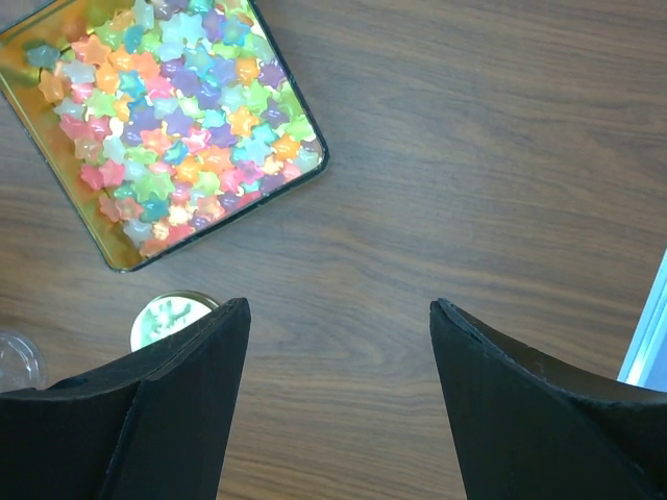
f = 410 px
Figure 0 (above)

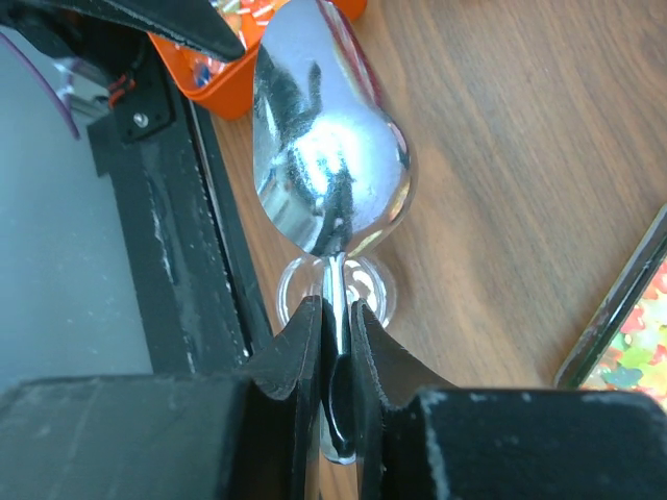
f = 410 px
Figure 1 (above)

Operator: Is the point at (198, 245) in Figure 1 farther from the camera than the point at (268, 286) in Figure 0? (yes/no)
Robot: Yes.
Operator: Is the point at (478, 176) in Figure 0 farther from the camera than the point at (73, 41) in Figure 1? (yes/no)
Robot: No.
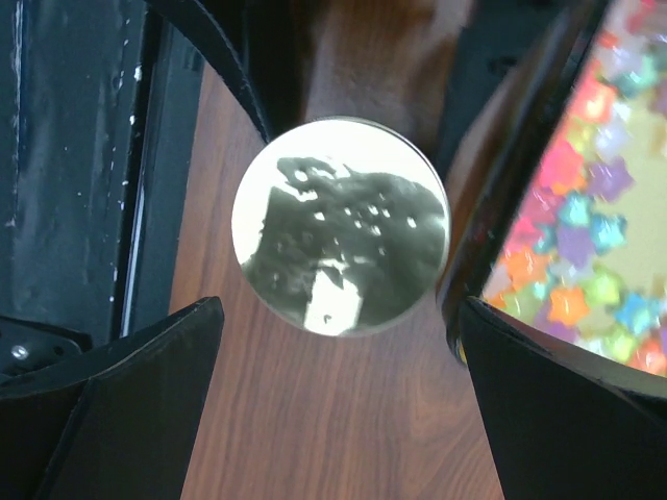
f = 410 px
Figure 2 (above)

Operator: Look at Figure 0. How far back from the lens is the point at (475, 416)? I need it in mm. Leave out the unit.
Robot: 99
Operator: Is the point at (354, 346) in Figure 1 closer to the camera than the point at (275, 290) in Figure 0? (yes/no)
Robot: Yes.
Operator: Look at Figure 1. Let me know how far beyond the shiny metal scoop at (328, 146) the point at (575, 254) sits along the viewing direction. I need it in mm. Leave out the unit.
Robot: 189
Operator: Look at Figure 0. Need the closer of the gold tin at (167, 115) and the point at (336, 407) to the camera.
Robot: gold tin at (167, 115)
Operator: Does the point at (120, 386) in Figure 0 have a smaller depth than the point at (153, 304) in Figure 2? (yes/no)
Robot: Yes.
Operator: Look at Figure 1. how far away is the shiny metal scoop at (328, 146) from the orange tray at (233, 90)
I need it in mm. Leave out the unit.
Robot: 299
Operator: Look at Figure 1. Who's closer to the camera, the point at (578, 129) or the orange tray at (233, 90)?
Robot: point at (578, 129)
